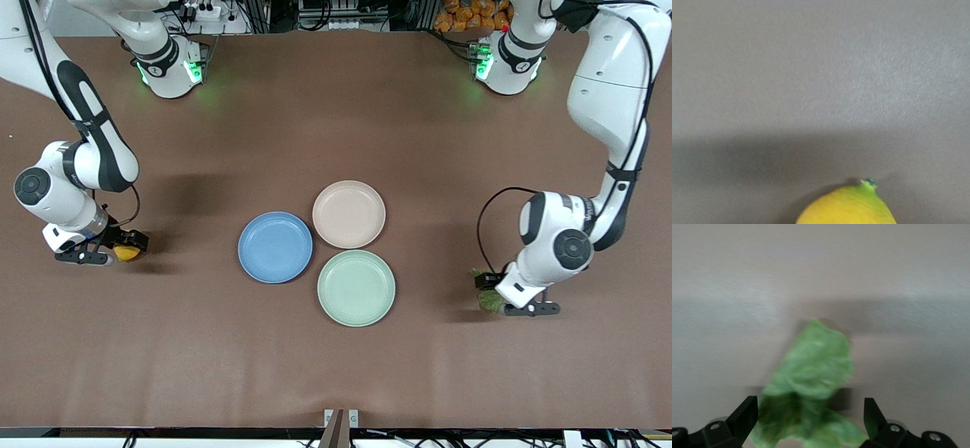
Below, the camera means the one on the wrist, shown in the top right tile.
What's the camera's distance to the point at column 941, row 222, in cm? 17cm.
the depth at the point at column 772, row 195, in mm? 176mm.
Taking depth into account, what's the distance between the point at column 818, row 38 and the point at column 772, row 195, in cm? 9cm.
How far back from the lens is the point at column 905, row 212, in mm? 170mm.
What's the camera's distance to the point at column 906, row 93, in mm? 171mm.
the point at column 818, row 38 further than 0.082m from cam Yes.
